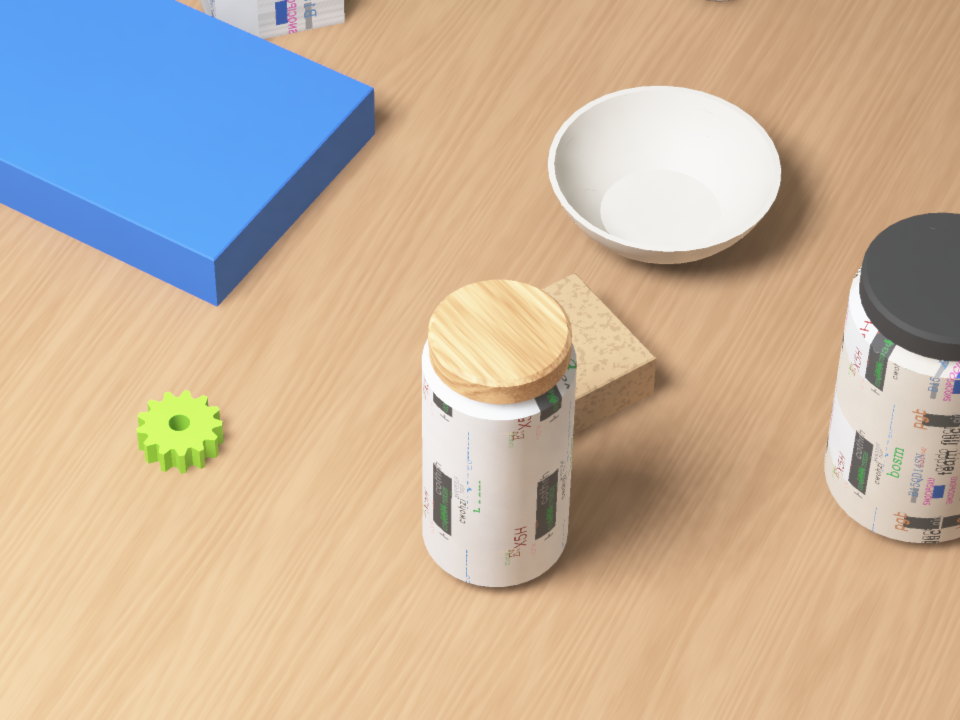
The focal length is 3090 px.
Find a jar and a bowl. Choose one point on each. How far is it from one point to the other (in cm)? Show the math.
Jar: pixel (497, 432), depth ~ 128.5 cm
Bowl: pixel (664, 173), depth ~ 153.8 cm
Difference in the image plane ~ 14.9 cm
Depth difference = 153.8 - 128.5 = 25.3 cm
Distance = sqrt(difference in the image plane**2 + depth difference**2) = sqrt(14.9**2 + 25.3**2) = 29.4 cm
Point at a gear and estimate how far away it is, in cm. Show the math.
Location: (180, 432)
Edge pixels: (137, 437), (222, 427)
Apparent size = sqrt((222 - 137)**2 + (437 - 427)**2) = 86 px
Real size ~ 3.9 cm
Depth = focal length * real size / apparent size = 3090 * 3.9 / 86 = 140.1 cm
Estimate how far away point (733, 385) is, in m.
1.452
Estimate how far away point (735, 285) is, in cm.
149.4
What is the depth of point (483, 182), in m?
1.538
